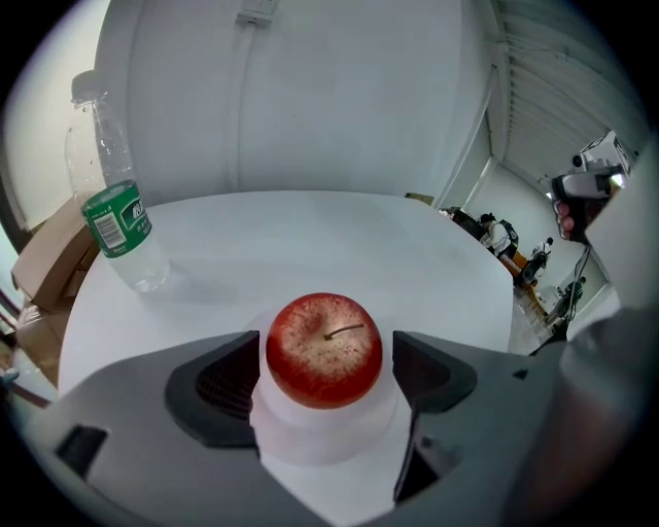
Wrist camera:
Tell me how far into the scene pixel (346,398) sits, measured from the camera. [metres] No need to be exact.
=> 0.07 metres
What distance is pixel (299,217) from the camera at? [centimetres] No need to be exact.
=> 30 centimetres
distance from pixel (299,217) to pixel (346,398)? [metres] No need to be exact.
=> 0.30 metres
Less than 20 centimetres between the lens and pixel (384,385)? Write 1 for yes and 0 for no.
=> 1
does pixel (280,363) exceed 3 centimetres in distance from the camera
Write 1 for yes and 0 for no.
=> 1
